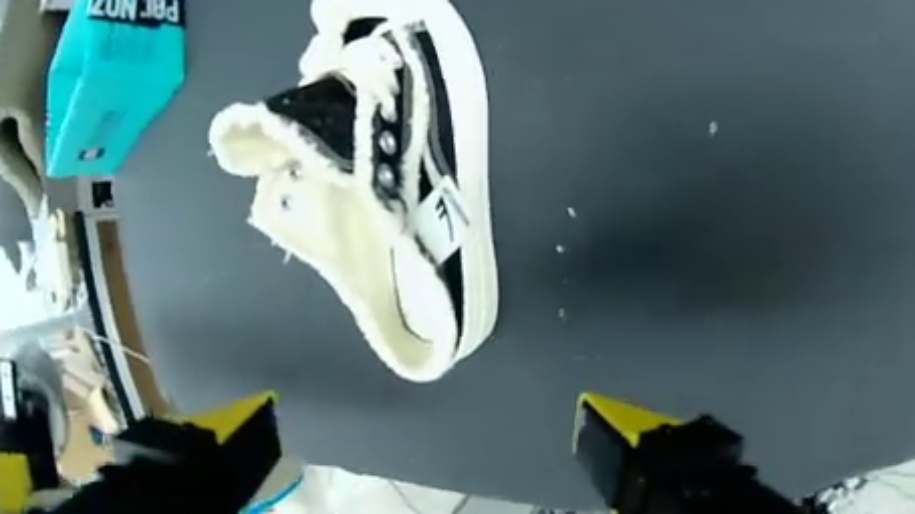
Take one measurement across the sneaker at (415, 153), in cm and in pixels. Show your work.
Actual size ≈ 15.0 cm
Edge pixels: (304, 261), (484, 88)
Size in the image = √((484 - 304)² + (261 - 88)²) = 250 px
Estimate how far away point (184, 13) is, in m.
0.454
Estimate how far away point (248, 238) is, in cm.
40.5
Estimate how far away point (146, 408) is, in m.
1.167
